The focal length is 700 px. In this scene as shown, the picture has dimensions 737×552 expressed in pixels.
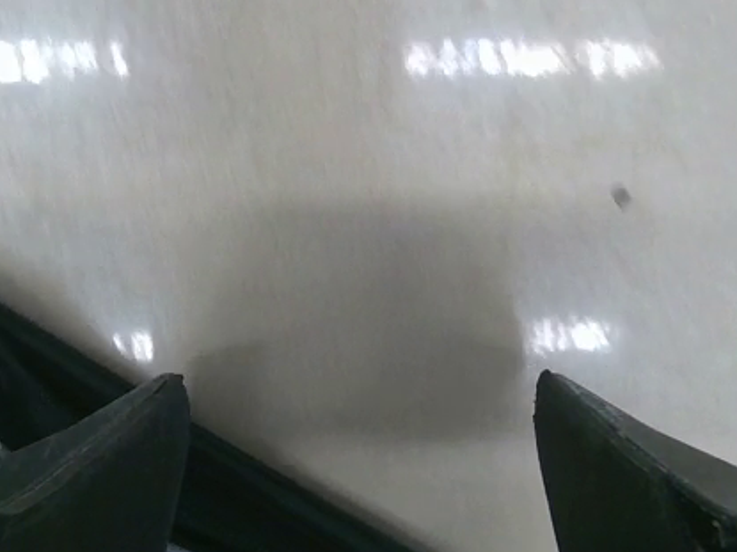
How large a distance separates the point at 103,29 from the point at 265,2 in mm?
32

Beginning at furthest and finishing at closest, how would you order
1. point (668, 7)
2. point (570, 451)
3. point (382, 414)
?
point (382, 414), point (668, 7), point (570, 451)

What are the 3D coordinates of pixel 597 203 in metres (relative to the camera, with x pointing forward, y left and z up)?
(0.151, -0.049, 0.016)

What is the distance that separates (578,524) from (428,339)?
0.055 meters

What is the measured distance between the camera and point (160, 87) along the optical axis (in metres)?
0.140

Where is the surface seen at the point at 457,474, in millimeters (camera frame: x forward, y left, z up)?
(168, -22, -48)

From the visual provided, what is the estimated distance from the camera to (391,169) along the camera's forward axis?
0.147 metres

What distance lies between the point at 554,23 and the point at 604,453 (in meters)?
0.085

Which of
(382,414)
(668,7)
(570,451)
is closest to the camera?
(570,451)

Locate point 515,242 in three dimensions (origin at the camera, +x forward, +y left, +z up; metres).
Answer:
(0.153, -0.032, 0.007)

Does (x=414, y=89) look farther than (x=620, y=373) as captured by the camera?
No

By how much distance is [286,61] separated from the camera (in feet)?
0.458

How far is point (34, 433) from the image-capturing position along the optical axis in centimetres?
14.5

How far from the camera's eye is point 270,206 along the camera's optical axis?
0.147 meters

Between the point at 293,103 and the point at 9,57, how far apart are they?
5.6 cm

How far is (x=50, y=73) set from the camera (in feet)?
0.451

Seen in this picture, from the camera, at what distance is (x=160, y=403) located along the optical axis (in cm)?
12.8

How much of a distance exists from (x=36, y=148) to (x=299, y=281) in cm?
6.0

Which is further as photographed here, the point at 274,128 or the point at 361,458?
the point at 361,458

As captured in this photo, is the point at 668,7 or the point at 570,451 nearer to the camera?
the point at 570,451

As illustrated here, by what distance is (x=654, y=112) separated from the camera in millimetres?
147

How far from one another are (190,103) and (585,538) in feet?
0.357

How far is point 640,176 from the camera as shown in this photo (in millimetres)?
150
